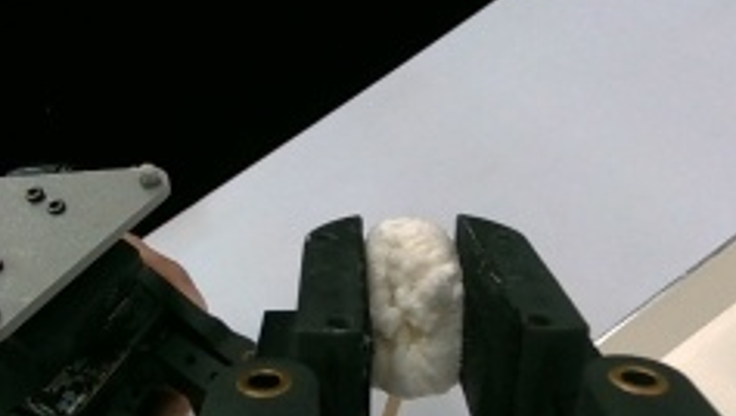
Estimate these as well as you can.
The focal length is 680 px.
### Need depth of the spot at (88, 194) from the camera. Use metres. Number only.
0.172

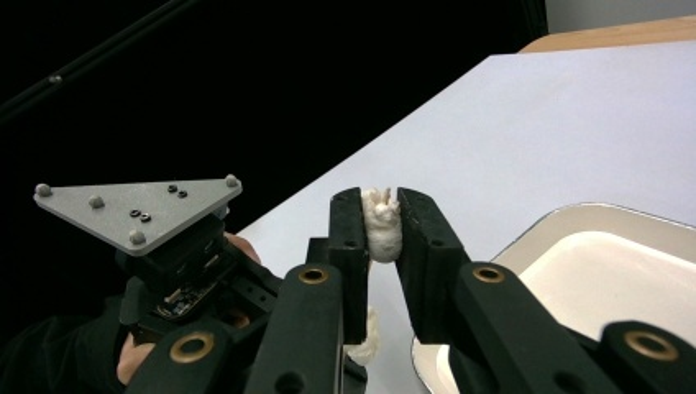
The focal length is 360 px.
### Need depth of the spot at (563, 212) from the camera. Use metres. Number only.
0.223

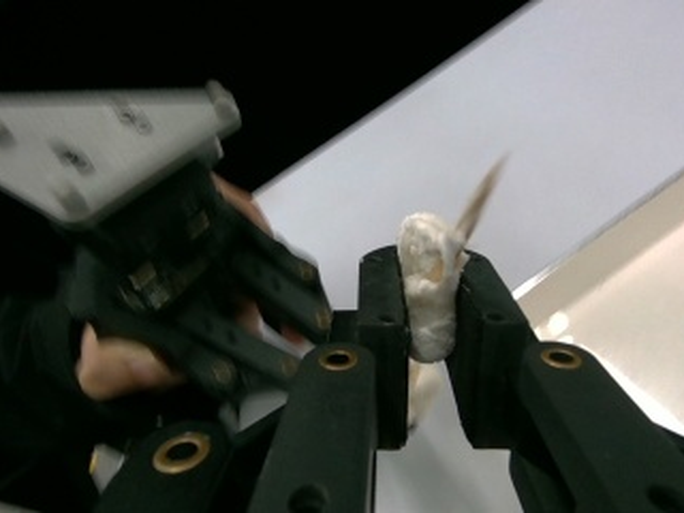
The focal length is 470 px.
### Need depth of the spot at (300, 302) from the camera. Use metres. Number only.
0.183

